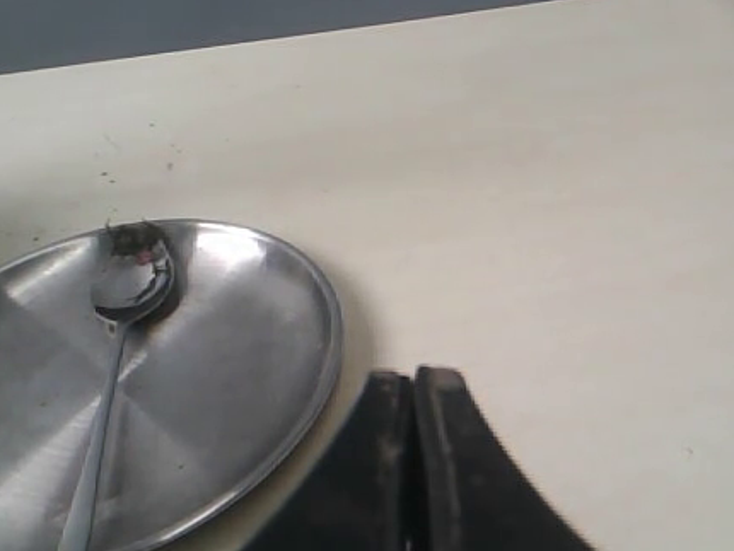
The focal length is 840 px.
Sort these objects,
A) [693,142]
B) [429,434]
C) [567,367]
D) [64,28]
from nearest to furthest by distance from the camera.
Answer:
[429,434]
[567,367]
[693,142]
[64,28]

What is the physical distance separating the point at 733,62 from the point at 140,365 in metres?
0.431

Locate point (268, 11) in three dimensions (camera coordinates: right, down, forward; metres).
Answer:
(-0.111, -0.298, 0.936)

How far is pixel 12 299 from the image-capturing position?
41.8 cm

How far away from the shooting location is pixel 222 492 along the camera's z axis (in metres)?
0.318

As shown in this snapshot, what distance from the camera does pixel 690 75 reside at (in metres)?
0.547

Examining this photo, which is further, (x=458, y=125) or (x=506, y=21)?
(x=506, y=21)

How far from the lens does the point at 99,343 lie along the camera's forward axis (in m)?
0.400

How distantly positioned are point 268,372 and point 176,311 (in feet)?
0.221

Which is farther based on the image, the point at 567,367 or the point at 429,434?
the point at 567,367

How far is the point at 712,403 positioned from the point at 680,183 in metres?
0.159

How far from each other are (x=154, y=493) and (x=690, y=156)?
33.8 cm

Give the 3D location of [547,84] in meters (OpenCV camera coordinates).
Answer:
(0.123, -0.130, 0.559)

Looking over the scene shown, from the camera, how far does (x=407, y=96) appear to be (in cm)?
56.6

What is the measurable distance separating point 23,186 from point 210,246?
0.163 m

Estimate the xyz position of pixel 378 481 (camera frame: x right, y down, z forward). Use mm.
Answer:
(1, 21, 87)

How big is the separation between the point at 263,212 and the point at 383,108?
0.130 m

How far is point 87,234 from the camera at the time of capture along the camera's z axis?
44.0 cm

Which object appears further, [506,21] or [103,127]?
[506,21]

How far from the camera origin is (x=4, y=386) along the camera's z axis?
38.5 centimetres

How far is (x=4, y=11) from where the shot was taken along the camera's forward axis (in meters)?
0.896

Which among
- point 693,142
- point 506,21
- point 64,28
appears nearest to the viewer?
point 693,142

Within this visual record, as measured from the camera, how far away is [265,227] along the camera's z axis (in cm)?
46.6
